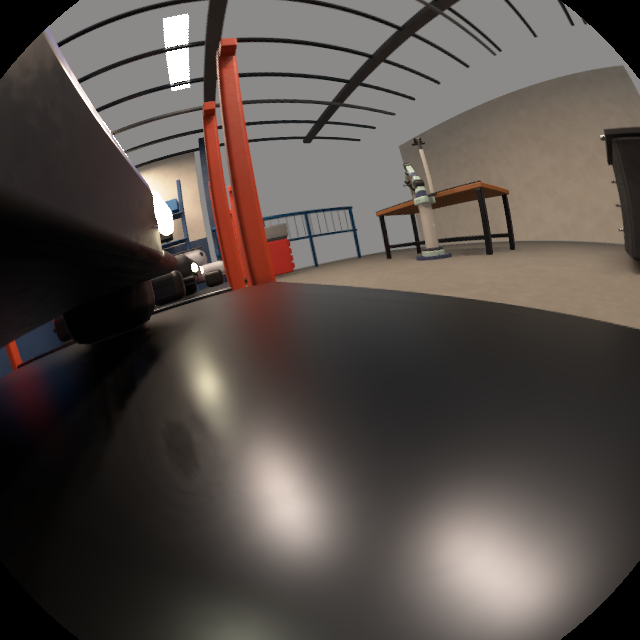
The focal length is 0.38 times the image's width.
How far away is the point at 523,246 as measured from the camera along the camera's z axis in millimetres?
2883

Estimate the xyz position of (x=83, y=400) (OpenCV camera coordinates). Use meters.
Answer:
(-0.226, 0.077, 0.141)

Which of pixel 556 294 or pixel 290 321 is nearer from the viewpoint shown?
pixel 290 321

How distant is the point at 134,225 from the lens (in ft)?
0.87

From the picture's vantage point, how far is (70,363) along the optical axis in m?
0.33

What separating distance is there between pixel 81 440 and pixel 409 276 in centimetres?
178.1

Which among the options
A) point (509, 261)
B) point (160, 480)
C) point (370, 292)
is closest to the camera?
point (160, 480)

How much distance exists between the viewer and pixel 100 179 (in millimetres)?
151

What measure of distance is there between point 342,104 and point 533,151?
5.24 metres

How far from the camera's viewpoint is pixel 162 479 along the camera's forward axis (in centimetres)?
6.5

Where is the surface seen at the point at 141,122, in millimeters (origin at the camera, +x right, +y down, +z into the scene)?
(-3700, -4094, 2783)

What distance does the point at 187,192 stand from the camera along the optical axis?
212.80 inches

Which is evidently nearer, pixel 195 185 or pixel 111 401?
pixel 111 401

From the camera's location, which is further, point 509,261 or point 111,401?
point 509,261

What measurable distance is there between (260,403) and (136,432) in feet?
0.25

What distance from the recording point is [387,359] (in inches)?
5.29

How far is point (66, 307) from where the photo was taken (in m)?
0.37

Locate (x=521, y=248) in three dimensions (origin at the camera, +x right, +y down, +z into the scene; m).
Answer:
(2.971, -1.054, 2.572)

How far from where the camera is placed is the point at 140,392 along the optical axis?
0.486 feet

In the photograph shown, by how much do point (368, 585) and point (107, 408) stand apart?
19.9cm

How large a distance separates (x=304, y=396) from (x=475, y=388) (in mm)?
81

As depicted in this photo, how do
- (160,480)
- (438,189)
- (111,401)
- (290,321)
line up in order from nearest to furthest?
(160,480) → (111,401) → (290,321) → (438,189)
